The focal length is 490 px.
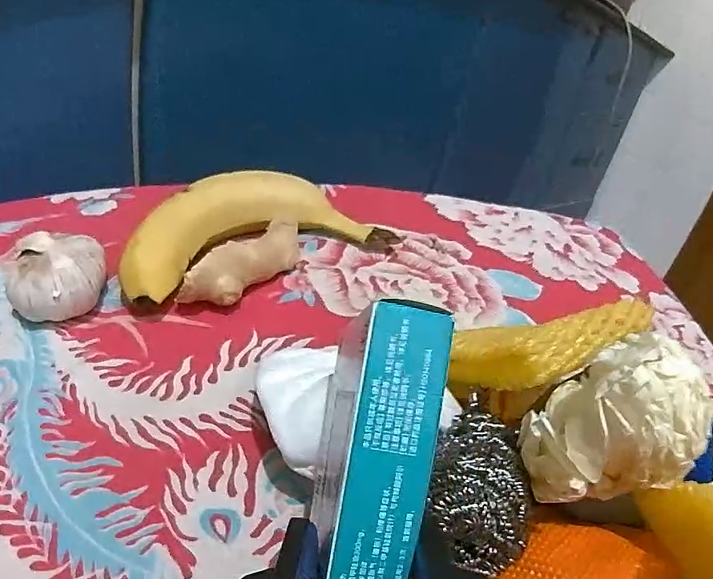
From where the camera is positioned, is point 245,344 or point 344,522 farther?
point 245,344

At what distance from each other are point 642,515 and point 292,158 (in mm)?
540

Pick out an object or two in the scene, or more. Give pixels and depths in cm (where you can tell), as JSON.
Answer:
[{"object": "steel scourer", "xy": [477, 489], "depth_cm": 14.1}, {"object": "teal medicine box", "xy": [378, 465], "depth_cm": 9.7}, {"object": "red flowered tablecloth", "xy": [18, 459], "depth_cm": 15.5}, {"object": "crumpled white paper ball", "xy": [618, 426], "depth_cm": 13.5}, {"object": "orange net", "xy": [579, 578]}, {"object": "banana", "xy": [217, 210], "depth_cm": 27.1}]

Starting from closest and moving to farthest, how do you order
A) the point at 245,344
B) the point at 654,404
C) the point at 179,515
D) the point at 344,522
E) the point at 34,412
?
the point at 344,522 < the point at 654,404 < the point at 179,515 < the point at 34,412 < the point at 245,344

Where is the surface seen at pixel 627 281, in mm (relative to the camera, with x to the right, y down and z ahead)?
(218, -17, 361)

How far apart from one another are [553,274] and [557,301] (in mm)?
34

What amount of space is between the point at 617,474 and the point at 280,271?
0.638 feet

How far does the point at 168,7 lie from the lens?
0.38 metres

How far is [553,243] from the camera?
14.86 inches

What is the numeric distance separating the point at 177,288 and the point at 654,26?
4.576 ft

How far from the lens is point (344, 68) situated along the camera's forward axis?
0.55 meters

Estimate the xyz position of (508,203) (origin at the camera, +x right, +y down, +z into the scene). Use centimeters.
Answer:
(31.5, -19.3, 100.5)

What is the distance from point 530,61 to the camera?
2.473 ft

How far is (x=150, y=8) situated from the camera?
14.53 inches

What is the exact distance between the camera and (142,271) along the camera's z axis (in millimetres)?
221

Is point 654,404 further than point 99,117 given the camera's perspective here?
No

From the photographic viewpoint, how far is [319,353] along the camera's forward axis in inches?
7.16

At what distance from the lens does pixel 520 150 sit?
0.91m
